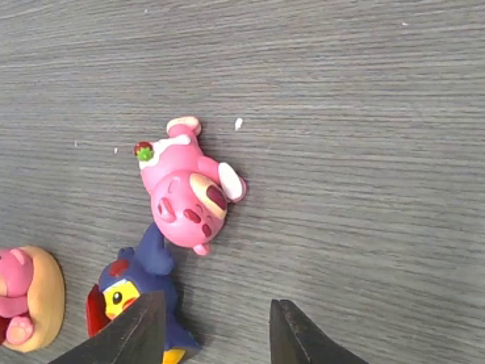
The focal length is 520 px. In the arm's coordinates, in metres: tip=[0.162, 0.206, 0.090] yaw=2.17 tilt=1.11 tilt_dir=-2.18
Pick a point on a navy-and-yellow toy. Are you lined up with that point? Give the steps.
Navy-and-yellow toy: at (141, 270)
Spot straight below the gripper: (326, 311)
Gap right in the image ≈ -0.076 m
Gap up in the image ≈ 0.018 m
Image right, in the arm's axes = (cos(yaw), sin(yaw)) = (cos(2.17), sin(2.17)) = (-0.564, 0.826)
Image up, in the arm's axes = (-sin(yaw), cos(yaw)) = (-0.826, -0.564)
Move = gap right × image right + gap up × image up = -0.076 × (-0.564, 0.826) + 0.018 × (-0.826, -0.564) = (0.028, -0.073) m
New position = tip + move = (0.162, 0.206) + (0.028, -0.073) = (0.190, 0.133) m
Length of the move = √(0.028² + (-0.073)²) = 0.078 m
Lined up (within 0.02 m)? 0.078 ≥ 0.02, so no
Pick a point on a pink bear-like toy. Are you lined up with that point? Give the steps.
Pink bear-like toy: at (7, 270)
Spot straight below the gripper: (326, 311)
Gap right in the image ≈ -0.173 m
Gap up in the image ≈ 0.021 m
Image right, in the arm's axes = (cos(yaw), sin(yaw)) = (cos(2.17), sin(2.17)) = (-0.564, 0.826)
Image up, in the arm's axes = (-sin(yaw), cos(yaw)) = (-0.826, -0.564)
Move = gap right × image right + gap up × image up = -0.173 × (-0.564, 0.826) + 0.021 × (-0.826, -0.564) = (0.080, -0.155) m
New position = tip + move = (0.162, 0.206) + (0.080, -0.155) = (0.242, 0.051) m
Length of the move = √(0.080² + (-0.155)²) = 0.174 m
Lined up (within 0.02 m)? 0.174 ≥ 0.02, so no
